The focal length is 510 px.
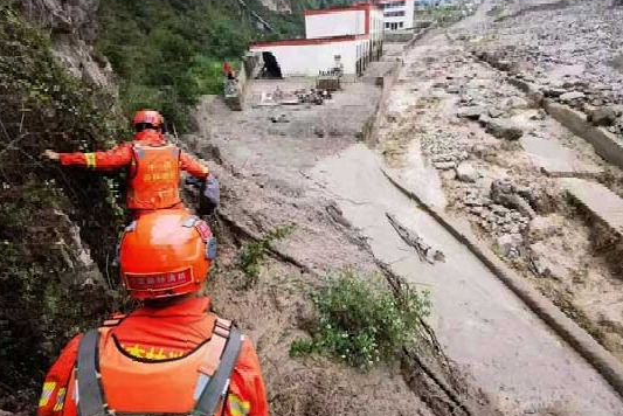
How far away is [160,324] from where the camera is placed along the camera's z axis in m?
1.89

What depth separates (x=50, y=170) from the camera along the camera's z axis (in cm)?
388

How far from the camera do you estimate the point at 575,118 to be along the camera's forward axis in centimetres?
1625

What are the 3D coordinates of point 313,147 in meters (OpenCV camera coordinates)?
(0.06, -1.63, 13.71)

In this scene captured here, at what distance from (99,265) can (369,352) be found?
97.9 inches

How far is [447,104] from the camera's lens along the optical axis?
20373 millimetres

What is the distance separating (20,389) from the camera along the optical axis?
10.2 ft

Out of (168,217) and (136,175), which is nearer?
(168,217)

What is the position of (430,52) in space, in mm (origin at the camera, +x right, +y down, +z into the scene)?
(8990, -11775, 38113)

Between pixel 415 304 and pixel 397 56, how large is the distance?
33.3m

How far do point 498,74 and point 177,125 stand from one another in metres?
20.4

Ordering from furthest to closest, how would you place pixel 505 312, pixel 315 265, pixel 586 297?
pixel 586 297 → pixel 505 312 → pixel 315 265

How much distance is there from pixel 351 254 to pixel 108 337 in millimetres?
5693

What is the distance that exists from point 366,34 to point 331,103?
40.3 ft

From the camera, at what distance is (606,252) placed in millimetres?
10273

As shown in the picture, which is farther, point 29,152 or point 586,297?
point 586,297

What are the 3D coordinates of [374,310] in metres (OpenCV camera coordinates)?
(0.61, 0.98, 4.95)

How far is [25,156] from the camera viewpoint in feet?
12.1

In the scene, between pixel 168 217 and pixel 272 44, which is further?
pixel 272 44

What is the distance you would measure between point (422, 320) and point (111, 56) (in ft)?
24.6

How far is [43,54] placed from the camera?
427cm

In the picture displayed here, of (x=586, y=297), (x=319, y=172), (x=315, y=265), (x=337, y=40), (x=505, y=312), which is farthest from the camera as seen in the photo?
(x=337, y=40)

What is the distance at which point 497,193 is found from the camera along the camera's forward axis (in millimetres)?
11839
